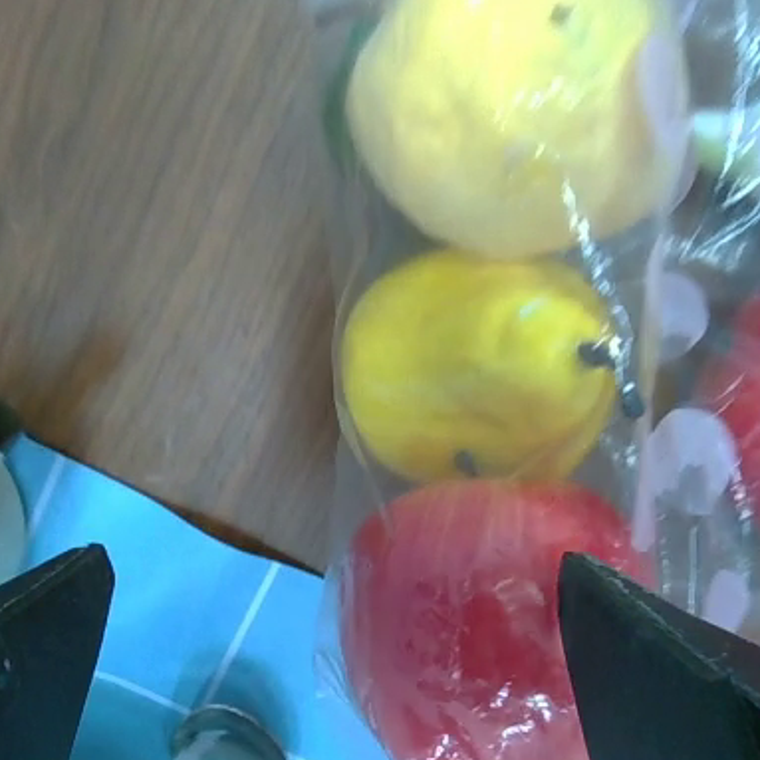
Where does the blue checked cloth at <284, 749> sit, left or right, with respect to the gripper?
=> Left
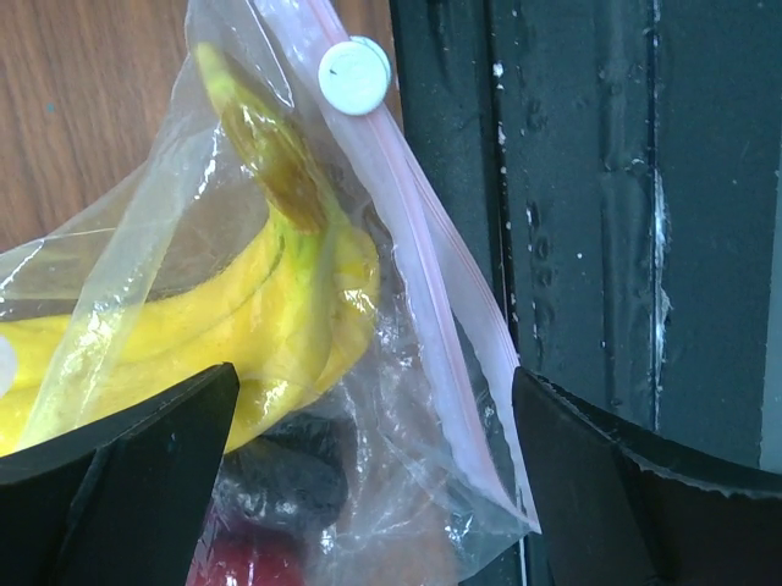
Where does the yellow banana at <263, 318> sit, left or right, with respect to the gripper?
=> Left
